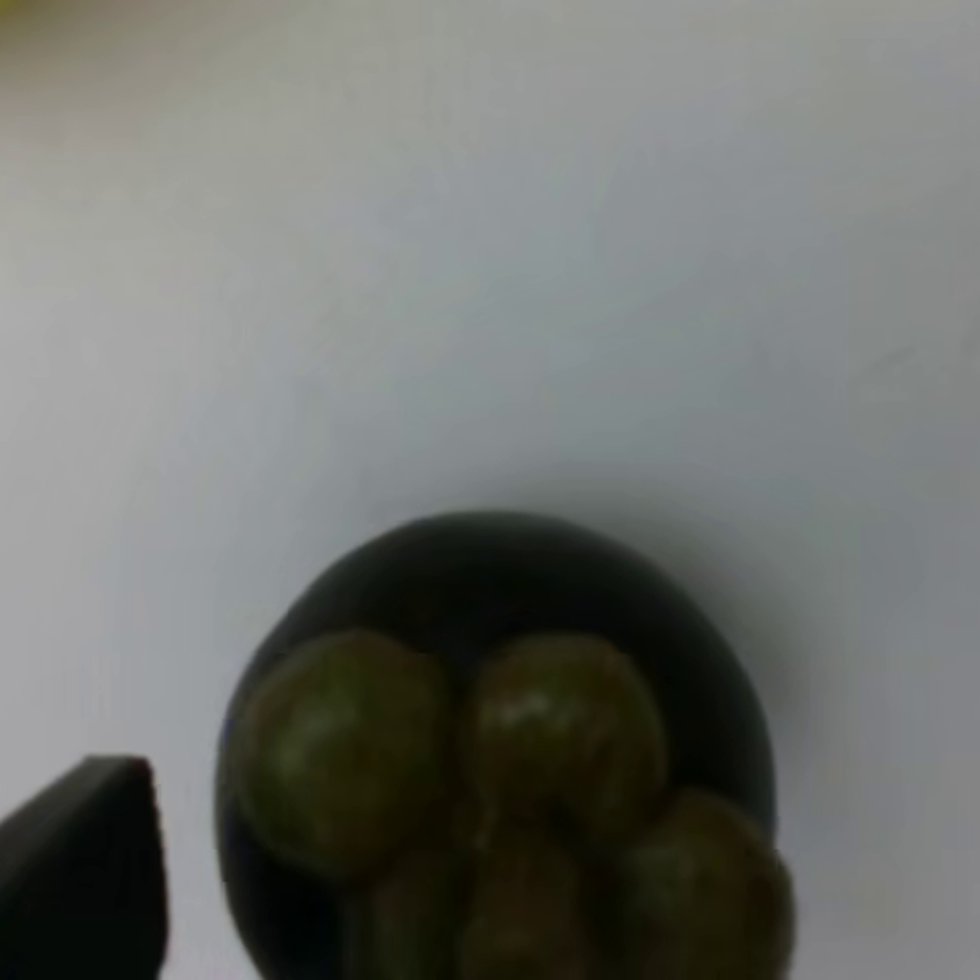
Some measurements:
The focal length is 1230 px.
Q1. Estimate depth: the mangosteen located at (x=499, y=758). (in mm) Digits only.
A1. 118

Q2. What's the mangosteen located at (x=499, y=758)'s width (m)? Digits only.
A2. 0.020

